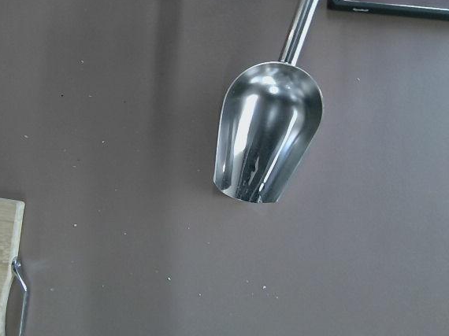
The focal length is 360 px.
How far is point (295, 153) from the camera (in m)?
0.365
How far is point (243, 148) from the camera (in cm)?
37.3
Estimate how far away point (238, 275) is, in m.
0.394
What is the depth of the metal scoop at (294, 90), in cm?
35.1
